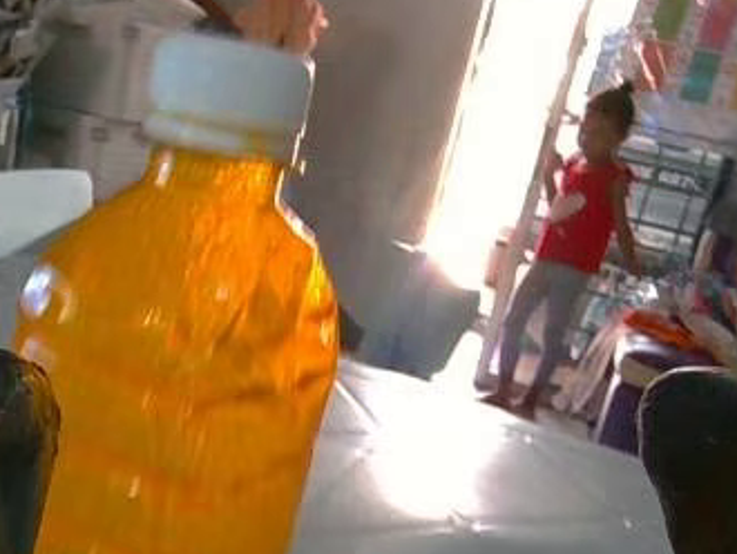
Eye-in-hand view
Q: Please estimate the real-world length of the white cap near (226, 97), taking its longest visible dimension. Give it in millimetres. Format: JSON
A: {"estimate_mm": 28}
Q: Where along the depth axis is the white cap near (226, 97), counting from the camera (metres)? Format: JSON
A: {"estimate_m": 0.16}
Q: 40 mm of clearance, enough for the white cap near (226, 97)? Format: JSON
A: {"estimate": true}
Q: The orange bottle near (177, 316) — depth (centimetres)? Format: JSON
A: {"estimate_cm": 15}
